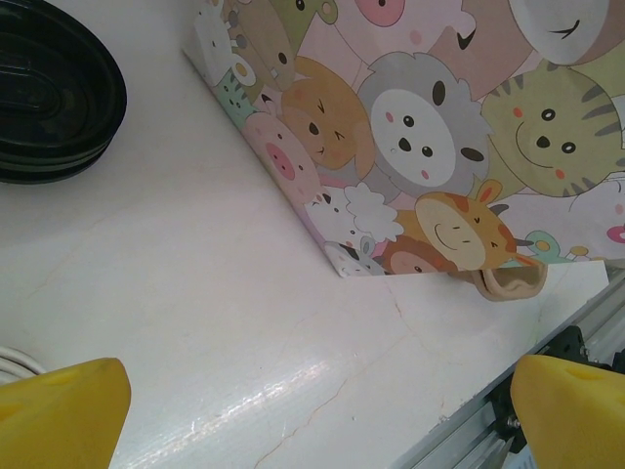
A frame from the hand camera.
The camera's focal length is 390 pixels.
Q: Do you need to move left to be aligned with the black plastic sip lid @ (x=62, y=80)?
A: Yes
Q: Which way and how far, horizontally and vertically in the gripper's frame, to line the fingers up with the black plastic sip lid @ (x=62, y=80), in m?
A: Left 0.138 m, then up 0.058 m
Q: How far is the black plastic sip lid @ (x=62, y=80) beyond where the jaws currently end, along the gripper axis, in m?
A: 0.150 m
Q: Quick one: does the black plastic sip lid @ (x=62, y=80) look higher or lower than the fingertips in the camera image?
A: Higher
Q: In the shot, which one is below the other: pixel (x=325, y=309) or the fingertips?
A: The fingertips
